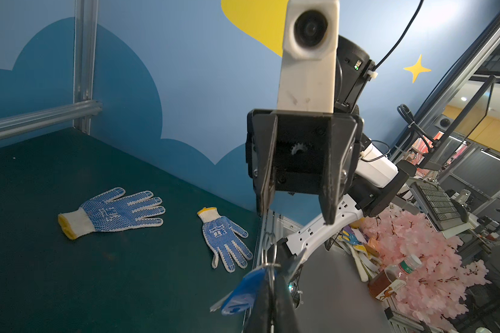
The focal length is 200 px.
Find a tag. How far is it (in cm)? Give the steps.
Pixel: (398, 284)
Opposite edges: (378, 299), (403, 280)
Apparent span = sqrt((403 - 378)^2 + (299 - 280)^2) = 31 px
Real span: about 10.8 cm
Distance = focal length * real span / apparent span = 200 * 10.8 / 31 = 69.7 cm
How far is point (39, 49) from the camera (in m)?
0.507
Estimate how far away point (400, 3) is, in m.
0.521
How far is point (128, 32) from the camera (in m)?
0.590
